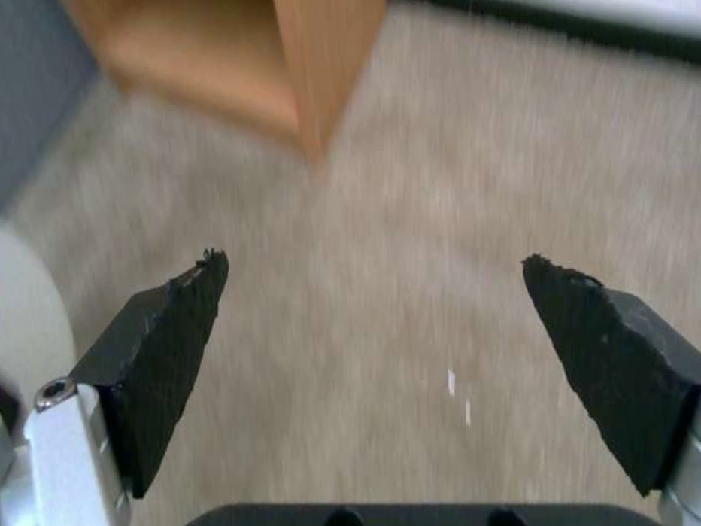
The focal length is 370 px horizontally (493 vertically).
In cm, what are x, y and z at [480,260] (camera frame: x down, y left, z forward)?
(-0.2, -17.1, 48.3)

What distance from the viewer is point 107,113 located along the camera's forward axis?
0.641 metres

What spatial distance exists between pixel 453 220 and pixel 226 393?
1.125ft

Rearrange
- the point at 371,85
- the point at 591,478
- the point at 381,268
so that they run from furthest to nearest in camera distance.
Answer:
the point at 371,85, the point at 381,268, the point at 591,478

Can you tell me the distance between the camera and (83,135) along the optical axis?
62.4 cm

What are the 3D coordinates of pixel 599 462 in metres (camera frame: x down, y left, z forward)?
(0.157, -0.261, 0.382)

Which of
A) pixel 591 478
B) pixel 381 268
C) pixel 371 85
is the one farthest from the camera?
pixel 371 85

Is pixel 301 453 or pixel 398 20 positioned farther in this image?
pixel 398 20

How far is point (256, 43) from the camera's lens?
22.56 inches

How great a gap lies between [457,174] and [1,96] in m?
0.683

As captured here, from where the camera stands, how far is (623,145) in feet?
1.751

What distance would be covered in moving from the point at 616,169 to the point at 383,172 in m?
0.329

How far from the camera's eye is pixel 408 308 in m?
0.465

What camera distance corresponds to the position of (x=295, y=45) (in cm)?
42.7

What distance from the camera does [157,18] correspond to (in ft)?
2.031

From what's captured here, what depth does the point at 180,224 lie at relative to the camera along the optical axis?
1.782 feet

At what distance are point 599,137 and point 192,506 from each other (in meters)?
0.658

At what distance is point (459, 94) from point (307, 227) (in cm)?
30.3

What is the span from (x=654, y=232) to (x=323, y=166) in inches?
17.89

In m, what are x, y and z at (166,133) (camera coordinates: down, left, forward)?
(-0.164, 0.310, 0.614)

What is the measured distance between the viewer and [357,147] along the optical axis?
1.877ft

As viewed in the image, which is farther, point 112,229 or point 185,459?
point 112,229

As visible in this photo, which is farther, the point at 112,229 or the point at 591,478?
the point at 112,229
